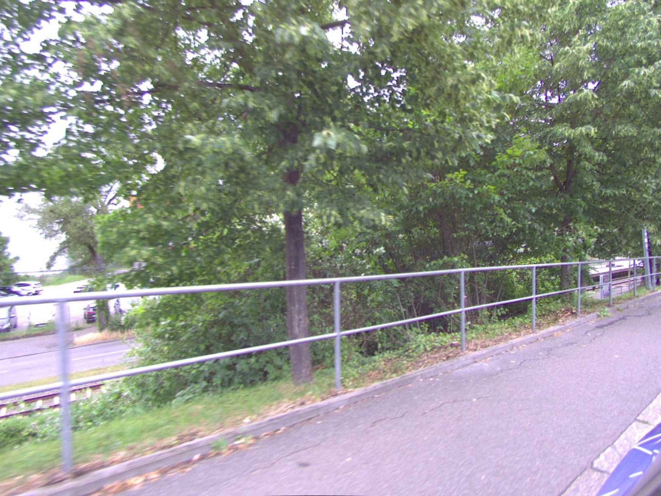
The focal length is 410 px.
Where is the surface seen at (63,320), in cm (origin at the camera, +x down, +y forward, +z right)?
(541, 3126, -2076)

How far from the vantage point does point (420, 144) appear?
3.92 metres

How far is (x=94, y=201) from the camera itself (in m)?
4.87

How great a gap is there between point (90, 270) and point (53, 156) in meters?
34.0

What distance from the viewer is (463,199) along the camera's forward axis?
7.36 meters

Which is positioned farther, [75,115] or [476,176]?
[476,176]

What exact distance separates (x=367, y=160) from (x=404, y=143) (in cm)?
60

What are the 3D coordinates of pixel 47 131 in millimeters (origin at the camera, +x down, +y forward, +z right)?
(-1156, 4138, -2931)

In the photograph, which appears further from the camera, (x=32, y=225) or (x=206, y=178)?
(x=32, y=225)

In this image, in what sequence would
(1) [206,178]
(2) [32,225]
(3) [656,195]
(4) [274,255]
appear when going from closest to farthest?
(1) [206,178] < (4) [274,255] < (3) [656,195] < (2) [32,225]

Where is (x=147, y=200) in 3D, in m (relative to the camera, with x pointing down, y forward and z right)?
(-0.50, 4.40, -1.99)

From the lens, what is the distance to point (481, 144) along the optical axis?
4018mm

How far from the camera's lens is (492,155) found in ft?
25.7

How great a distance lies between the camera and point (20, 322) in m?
34.7

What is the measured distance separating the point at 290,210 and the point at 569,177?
26.3 ft

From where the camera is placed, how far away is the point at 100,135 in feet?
13.2

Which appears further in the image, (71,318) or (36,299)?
(71,318)

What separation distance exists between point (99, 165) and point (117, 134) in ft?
1.61

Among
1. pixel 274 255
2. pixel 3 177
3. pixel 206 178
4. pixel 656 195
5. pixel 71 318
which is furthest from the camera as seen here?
pixel 71 318

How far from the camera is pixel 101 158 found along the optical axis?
13.4 ft

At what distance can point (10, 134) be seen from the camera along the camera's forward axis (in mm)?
3856

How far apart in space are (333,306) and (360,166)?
445cm

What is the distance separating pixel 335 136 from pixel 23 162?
286cm
